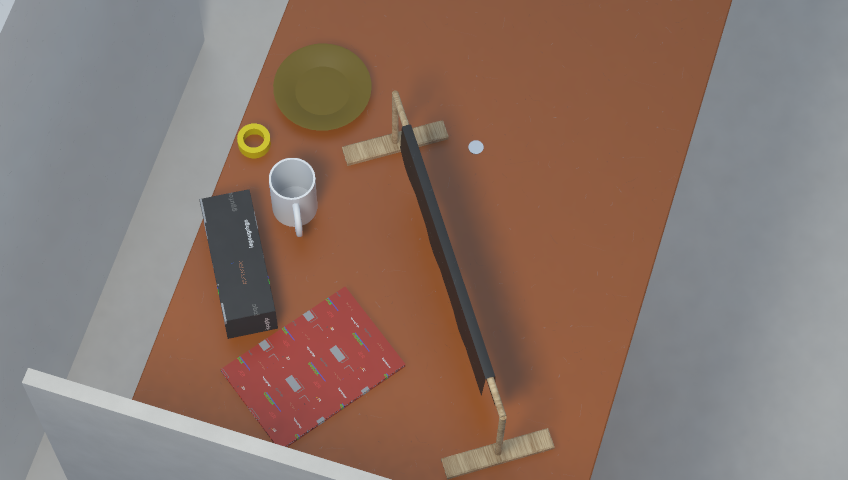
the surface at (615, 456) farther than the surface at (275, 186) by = 2 feet
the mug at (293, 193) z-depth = 11 feet
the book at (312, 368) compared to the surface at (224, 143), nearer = the book at (312, 368)
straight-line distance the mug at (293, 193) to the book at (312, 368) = 1 foot
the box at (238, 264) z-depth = 10 feet
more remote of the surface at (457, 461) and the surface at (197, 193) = the surface at (197, 193)
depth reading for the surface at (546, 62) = 11 feet
